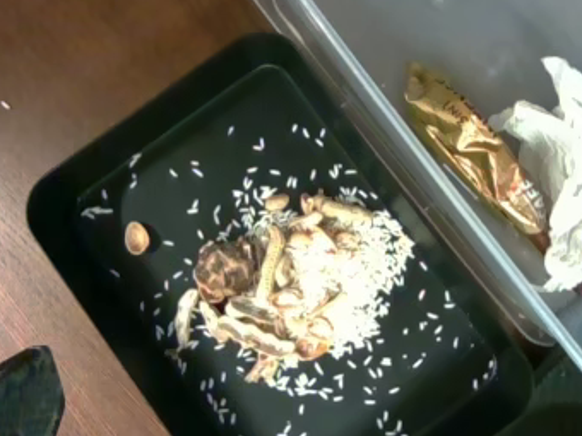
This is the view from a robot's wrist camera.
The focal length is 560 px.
1. If one arm comes in from the left edge of the photo and another from the right, which arm is farther from the foil wrapper at (454, 130), right or left?
left
2. Would lifting the foil wrapper at (454, 130) straight up in the picture leave it on the left side of the image?
no
